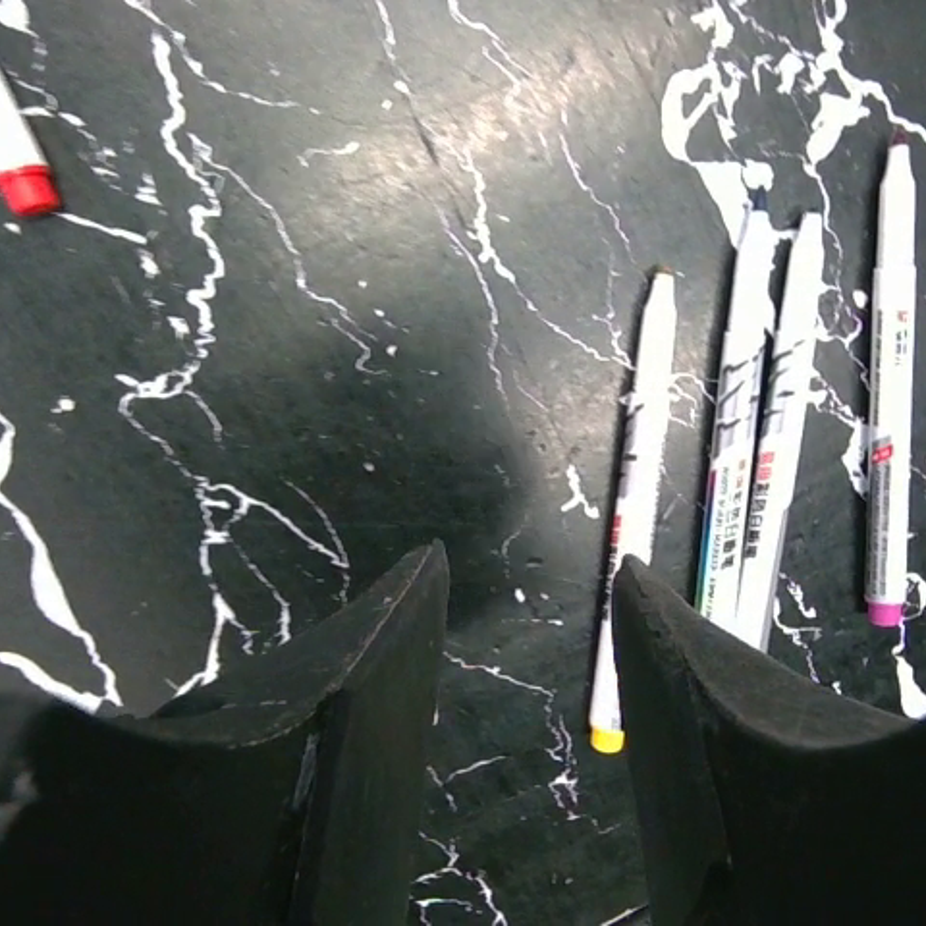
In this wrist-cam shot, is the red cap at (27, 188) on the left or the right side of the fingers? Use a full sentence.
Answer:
From the hand's current position, the red cap at (27, 188) is to the left.
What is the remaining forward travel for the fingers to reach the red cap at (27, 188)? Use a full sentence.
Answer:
In the pointing direction, the distance still to close between the jaws and the red cap at (27, 188) is 61 millimetres.
